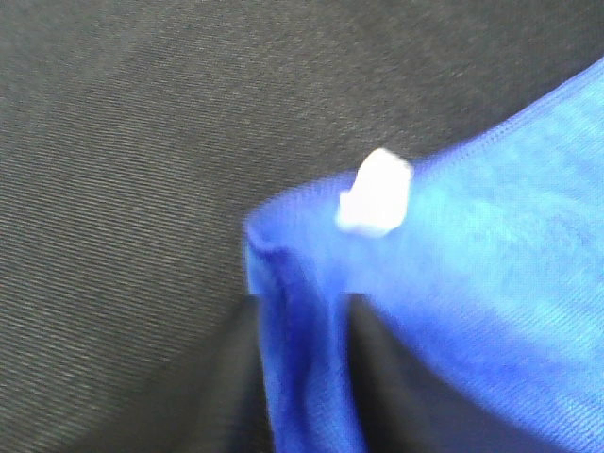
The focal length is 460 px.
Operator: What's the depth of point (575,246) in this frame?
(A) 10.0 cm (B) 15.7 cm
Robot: B
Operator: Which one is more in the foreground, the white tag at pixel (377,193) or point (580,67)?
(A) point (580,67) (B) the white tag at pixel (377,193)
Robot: B
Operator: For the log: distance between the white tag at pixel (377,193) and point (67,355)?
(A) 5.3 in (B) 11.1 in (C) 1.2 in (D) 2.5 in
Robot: A
